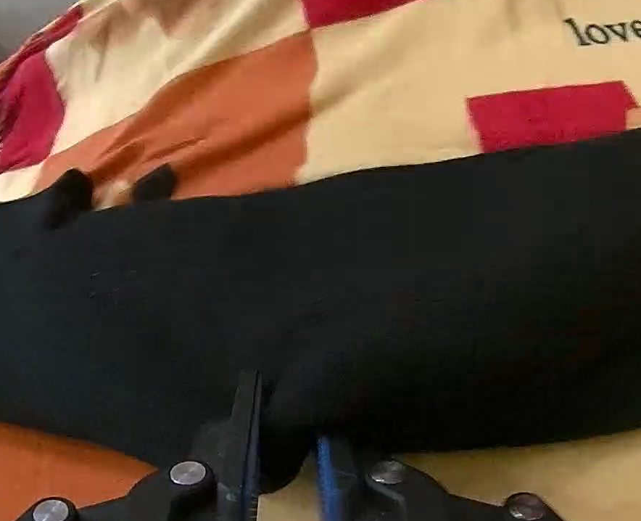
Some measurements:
Is it the case that the spot at [124, 305] is closer to the camera than the pants at [348, 281]? Reply YES or NO.
=> NO
Can you tell how far the spot at [471, 228] is from the camera? Use inches.
=> Approx. 5.3 in
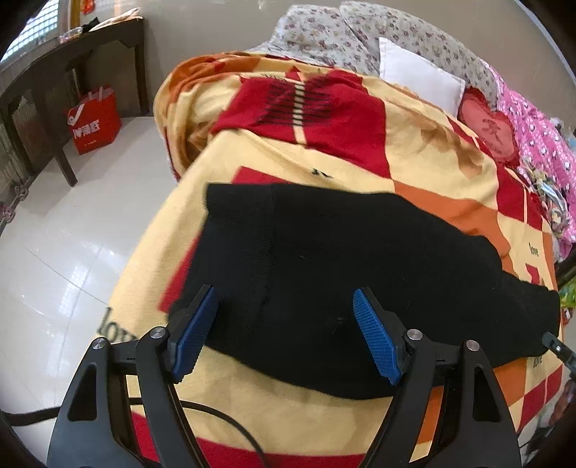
Is it the case that the spot at [456, 316] is closer to the camera than the spot at [363, 157]? Reply YES or NO.
=> YES
Can you tell how far the spot at [361, 313] is from the camera? Use inches.
=> Approx. 4.0 in
